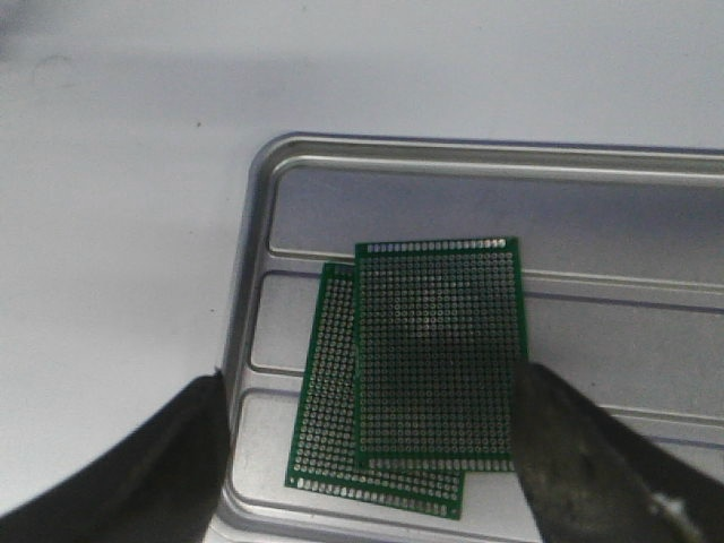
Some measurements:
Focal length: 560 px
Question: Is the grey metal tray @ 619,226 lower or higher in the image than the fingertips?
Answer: higher

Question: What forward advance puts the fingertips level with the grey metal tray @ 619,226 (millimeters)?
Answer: ~100 millimeters

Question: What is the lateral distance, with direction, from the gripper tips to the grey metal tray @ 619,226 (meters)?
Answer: right 0.092 meters

